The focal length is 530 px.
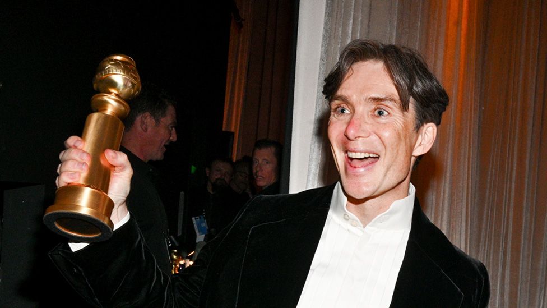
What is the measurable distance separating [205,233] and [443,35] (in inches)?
119

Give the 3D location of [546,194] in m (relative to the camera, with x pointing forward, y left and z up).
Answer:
(3.88, -2.00, -0.30)

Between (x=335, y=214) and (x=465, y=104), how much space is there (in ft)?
6.12

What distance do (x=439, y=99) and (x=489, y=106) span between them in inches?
94.4

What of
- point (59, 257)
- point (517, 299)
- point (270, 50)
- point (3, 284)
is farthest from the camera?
point (270, 50)

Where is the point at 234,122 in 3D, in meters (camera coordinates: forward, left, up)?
(10.45, 0.77, 0.62)

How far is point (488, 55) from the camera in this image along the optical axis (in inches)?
156

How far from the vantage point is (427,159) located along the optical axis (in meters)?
2.79

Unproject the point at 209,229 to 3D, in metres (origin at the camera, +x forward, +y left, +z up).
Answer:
(5.65, 0.69, -0.81)

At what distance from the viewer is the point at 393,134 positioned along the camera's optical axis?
163 centimetres

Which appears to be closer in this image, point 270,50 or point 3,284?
point 3,284

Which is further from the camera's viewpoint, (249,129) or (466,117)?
(249,129)

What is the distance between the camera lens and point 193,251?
4.73 meters

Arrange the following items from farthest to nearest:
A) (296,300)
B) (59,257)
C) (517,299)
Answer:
(517,299) → (296,300) → (59,257)

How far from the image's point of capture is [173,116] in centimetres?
343

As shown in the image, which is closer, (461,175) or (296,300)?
(296,300)

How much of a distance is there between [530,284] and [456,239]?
119cm

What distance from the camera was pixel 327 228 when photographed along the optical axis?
1745 mm

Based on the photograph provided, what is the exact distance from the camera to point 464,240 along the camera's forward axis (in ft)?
10.5

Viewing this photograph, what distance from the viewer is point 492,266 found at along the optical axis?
3.88m

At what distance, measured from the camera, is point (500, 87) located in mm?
3926

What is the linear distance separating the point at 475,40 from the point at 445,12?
139 centimetres

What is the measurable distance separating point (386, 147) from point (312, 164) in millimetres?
681
